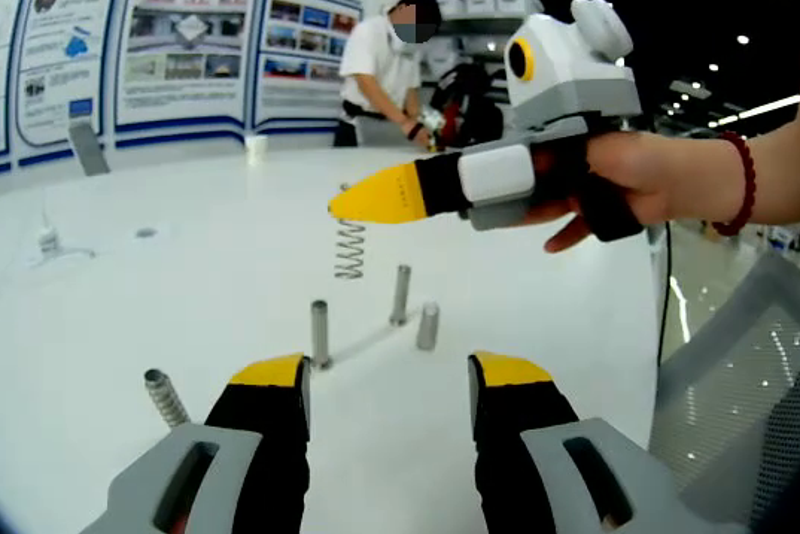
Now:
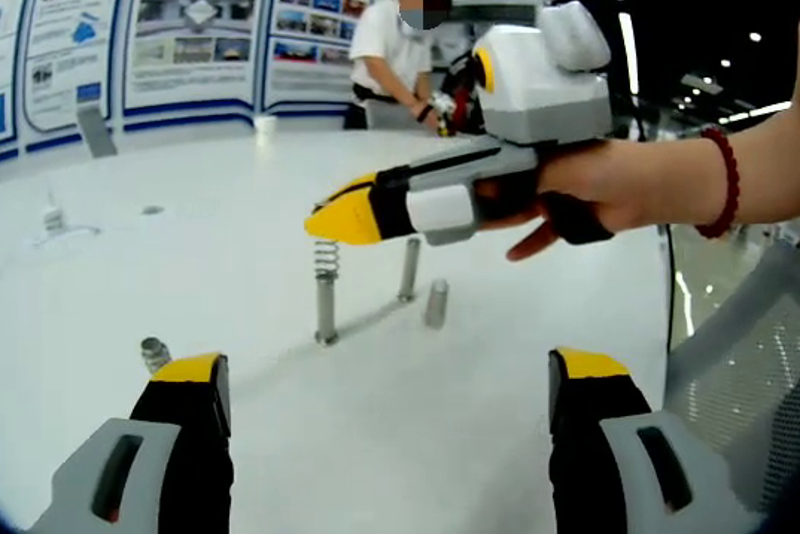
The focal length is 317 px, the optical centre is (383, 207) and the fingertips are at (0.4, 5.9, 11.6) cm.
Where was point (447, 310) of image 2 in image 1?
[438, 332]
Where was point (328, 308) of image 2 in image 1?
[322, 334]
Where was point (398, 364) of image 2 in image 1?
[392, 388]
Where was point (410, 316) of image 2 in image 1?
[402, 340]
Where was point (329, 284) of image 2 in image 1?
[323, 311]
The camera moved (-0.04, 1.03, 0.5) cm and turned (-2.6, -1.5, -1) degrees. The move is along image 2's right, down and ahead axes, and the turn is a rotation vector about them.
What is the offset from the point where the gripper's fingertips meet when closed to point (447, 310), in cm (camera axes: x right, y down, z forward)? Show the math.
In image 1: (438, 332)
Lens distortion: small
Without the rotation = (438, 332) rotated by (2.6, 1.5, 1) degrees = (444, 317)
Disparity in y = 317 - 310 = 7 px, too small to triangulate
Depth by eye ~ 26.4 cm
Right of the camera ~ 5.6 cm
Down from the camera ~ 9.0 cm
From the fingertips = (right, down, depth) - fingertips = (5.6, 9.0, 26.4) - (0.4, 5.9, 11.6) = (5.2, 3.1, 14.8) cm
Between the fingers? no
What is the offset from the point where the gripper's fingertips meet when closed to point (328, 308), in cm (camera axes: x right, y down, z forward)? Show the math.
In image 1: (322, 334)
Lens distortion: small
Without the rotation = (322, 334) rotated by (2.6, 1.5, 1) degrees = (329, 316)
Disparity in y = 316 - 308 = 8 px, too small to triangulate
Depth by eye ~ 20.3 cm
Right of the camera ~ -3.7 cm
Down from the camera ~ 6.7 cm
From the fingertips = (right, down, depth) - fingertips = (-3.7, 6.7, 20.3) - (0.4, 5.9, 11.6) = (-4.1, 0.8, 8.7) cm
Between the fingers? no
